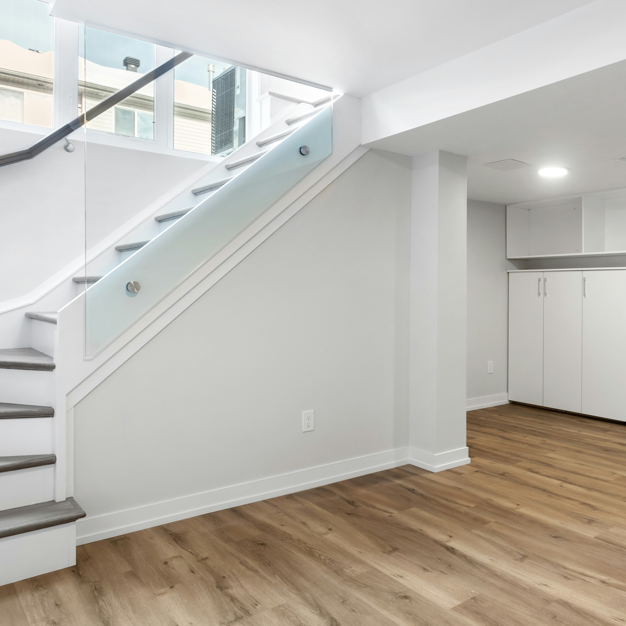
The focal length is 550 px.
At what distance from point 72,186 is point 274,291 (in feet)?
4.54

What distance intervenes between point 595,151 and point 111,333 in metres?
3.16

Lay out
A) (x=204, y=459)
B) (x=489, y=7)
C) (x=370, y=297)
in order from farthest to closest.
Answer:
(x=370, y=297) → (x=204, y=459) → (x=489, y=7)

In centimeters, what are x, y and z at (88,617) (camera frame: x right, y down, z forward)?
(-79, 108, 196)

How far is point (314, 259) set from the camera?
3.25 metres

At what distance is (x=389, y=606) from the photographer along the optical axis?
6.66ft

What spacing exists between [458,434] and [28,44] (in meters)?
3.57

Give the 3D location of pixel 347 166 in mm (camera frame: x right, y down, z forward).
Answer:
(214, -904, 3378)

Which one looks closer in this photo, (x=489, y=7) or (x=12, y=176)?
(x=489, y=7)

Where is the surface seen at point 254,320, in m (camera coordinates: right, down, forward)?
(-0.32, 0.04, 3.03)

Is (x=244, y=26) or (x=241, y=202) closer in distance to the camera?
(x=244, y=26)

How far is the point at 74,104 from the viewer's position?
331 cm

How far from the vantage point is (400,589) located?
7.06 feet

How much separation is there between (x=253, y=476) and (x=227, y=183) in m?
1.60

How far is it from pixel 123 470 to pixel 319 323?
53.0 inches

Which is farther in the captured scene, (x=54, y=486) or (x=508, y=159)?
(x=508, y=159)

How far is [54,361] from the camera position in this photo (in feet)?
8.08

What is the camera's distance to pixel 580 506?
9.91 ft

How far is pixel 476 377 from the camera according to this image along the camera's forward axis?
5507 millimetres

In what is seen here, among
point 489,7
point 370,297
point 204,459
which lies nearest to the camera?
point 489,7

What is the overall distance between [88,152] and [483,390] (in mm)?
4416

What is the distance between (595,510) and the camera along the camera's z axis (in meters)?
2.97

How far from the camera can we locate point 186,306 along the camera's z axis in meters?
2.79
